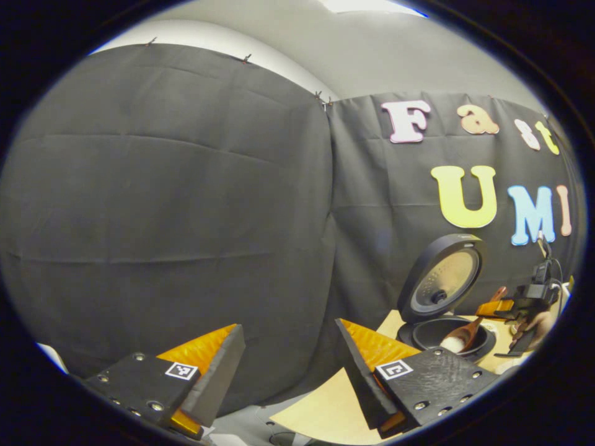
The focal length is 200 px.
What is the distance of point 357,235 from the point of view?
0.961 meters

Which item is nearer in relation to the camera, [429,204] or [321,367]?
[429,204]

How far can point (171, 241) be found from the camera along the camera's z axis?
1.593 ft

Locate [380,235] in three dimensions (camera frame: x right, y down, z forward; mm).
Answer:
(399, 65, 894)

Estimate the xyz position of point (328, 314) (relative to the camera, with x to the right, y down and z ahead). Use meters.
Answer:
(0.175, 0.575, 0.985)

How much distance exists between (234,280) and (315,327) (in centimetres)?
58.0

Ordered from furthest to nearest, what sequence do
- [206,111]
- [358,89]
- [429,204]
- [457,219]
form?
[358,89] > [429,204] > [457,219] > [206,111]

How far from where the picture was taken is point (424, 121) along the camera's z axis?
31.37 inches

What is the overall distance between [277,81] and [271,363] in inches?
65.72

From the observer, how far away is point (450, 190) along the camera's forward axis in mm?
703

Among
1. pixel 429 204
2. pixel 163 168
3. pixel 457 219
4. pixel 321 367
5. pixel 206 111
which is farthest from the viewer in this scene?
pixel 321 367

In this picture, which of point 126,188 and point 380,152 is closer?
point 126,188

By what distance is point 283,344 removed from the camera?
29.31 inches

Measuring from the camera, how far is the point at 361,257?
3.060 feet

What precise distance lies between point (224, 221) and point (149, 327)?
473 mm

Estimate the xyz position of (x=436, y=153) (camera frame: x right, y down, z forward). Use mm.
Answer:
(706, -398, 760)

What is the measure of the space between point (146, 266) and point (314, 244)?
72.0 cm

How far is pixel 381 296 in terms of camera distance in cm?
84.3

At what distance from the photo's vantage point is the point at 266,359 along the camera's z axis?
667 mm

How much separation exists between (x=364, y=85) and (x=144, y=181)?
11.147 feet

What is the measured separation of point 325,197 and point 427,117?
83.1 centimetres

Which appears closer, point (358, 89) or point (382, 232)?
point (382, 232)

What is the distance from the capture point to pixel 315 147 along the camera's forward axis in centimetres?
102.1
